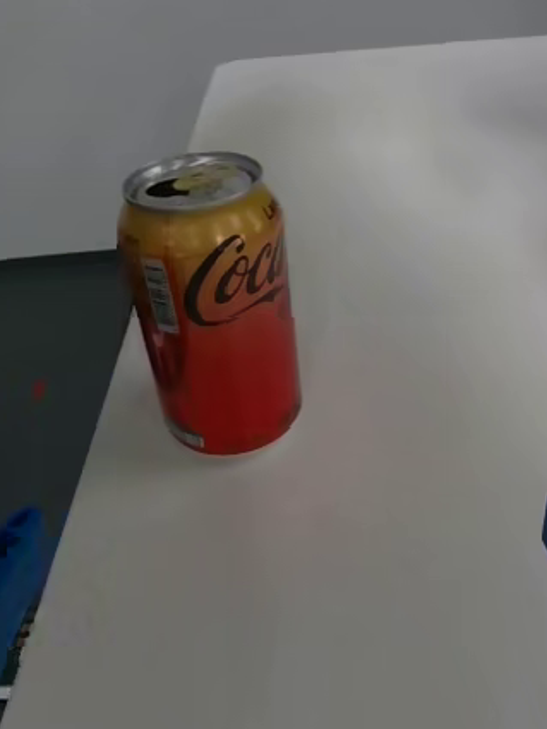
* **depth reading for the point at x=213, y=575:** 10in
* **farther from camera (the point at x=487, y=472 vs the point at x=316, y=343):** The point at x=316, y=343
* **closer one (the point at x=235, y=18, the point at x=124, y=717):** The point at x=124, y=717
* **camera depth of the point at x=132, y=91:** 63in
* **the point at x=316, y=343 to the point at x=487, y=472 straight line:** 5in
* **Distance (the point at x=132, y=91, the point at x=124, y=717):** 63in
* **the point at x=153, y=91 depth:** 63in
